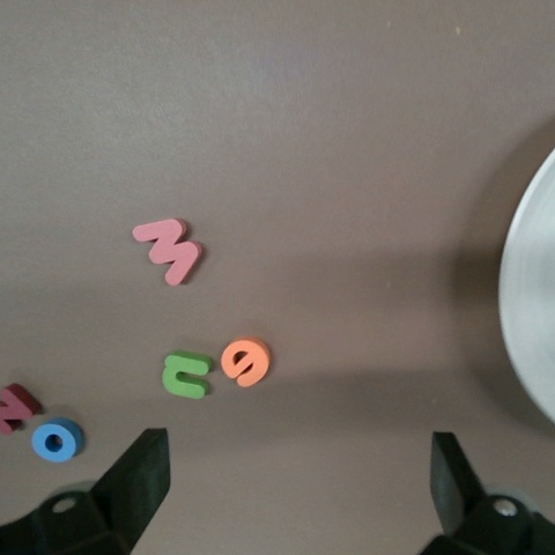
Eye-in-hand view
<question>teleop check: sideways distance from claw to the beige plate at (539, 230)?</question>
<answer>Something like 0.115 m right.</answer>
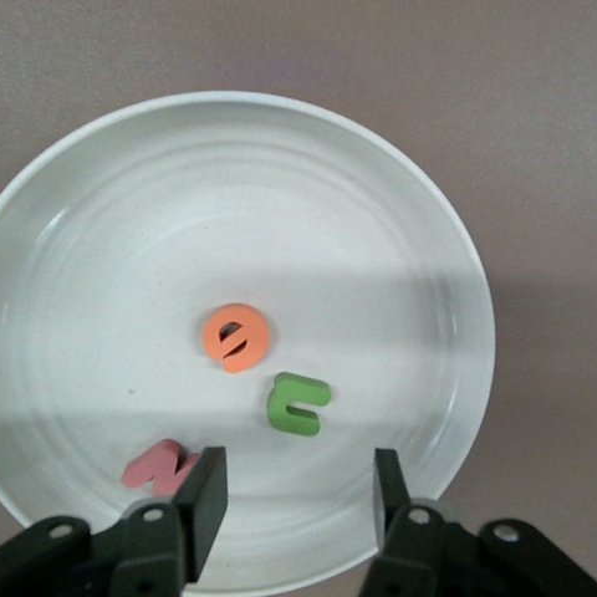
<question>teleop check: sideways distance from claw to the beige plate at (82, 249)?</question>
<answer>Something like 0.082 m left.</answer>
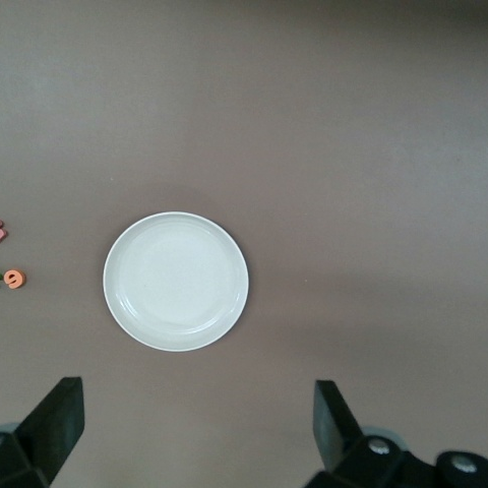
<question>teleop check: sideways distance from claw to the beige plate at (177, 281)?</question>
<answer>Something like 0.058 m left.</answer>
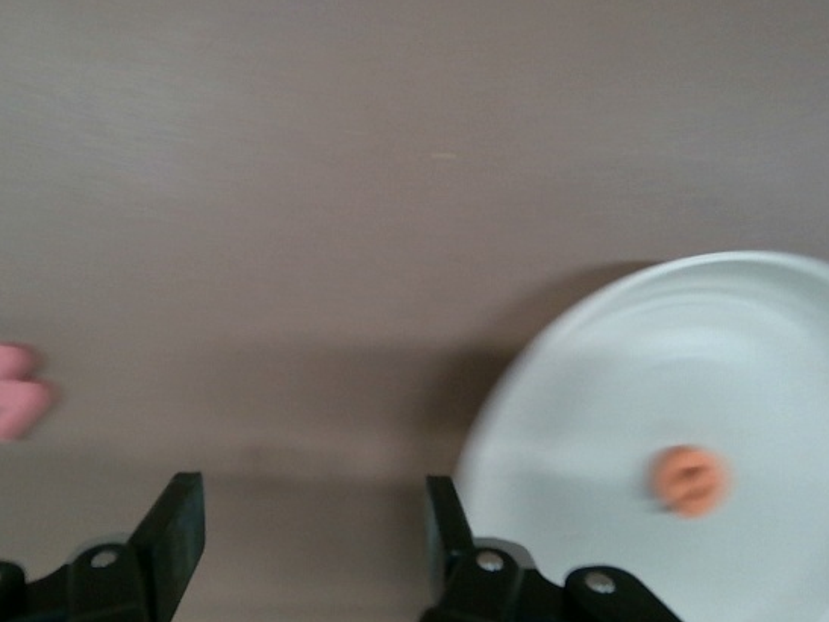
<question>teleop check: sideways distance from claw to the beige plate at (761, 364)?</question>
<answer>Something like 0.170 m right.</answer>
